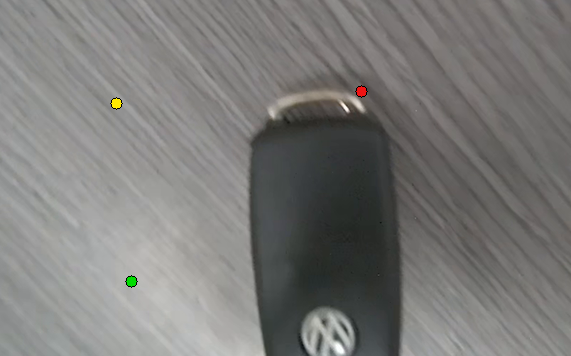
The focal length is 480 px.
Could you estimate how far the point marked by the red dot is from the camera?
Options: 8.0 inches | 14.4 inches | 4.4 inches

4.4 inches

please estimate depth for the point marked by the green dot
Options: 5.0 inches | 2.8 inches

5.0 inches

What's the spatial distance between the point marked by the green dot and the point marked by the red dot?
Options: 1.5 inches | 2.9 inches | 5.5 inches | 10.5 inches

2.9 inches

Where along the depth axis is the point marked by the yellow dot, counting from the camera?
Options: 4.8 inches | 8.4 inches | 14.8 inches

4.8 inches

